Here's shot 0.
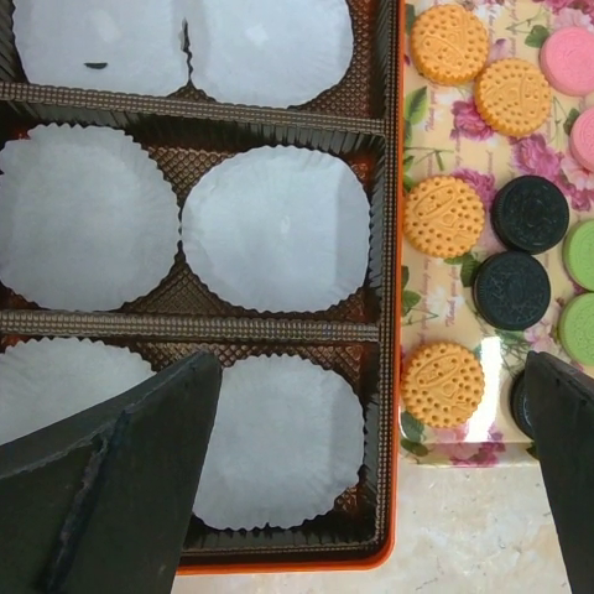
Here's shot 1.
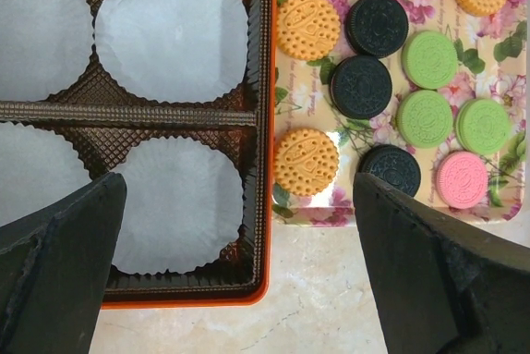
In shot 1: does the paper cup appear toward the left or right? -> Left
